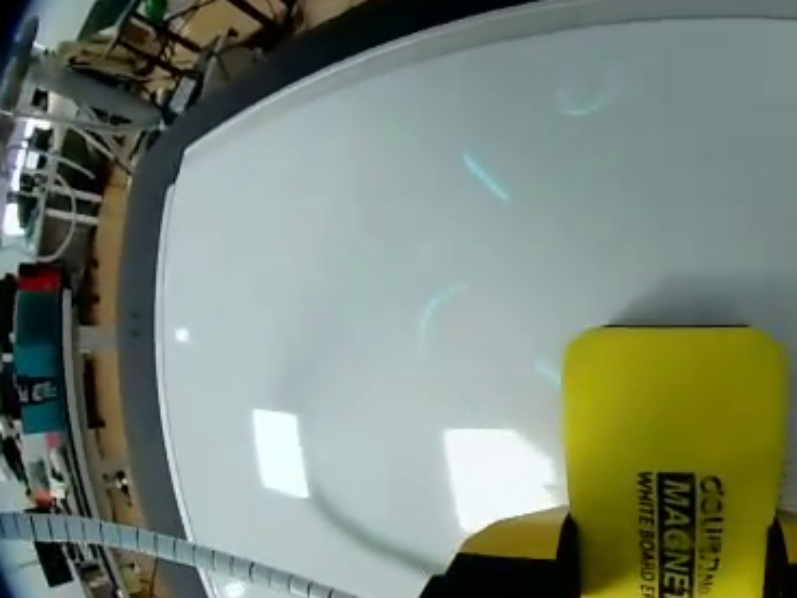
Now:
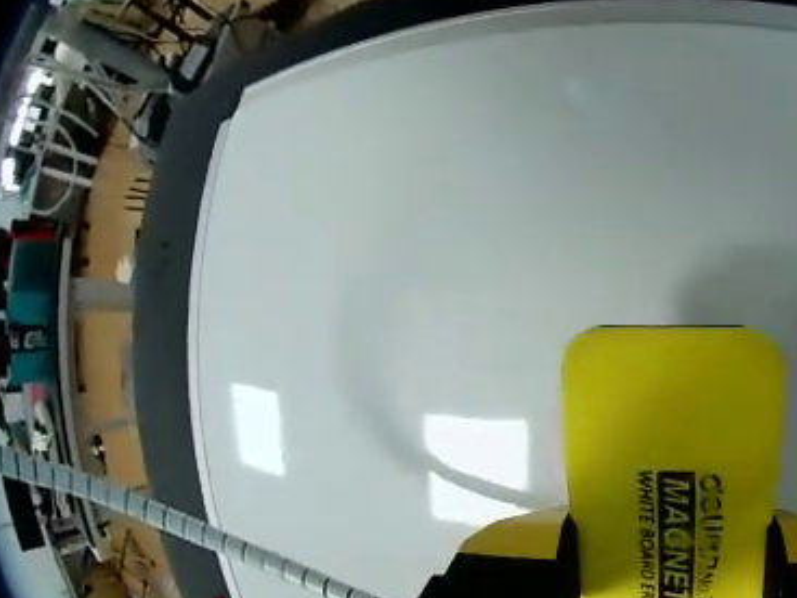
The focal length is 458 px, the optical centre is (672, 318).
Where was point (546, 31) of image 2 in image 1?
[465, 53]
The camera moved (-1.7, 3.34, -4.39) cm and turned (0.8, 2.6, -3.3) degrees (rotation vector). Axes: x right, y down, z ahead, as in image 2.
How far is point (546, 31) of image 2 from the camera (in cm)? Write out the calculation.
Match in image 1: (465, 53)
Lens distortion: too large to triangulate
Depth by eye ≈ 17.2 cm
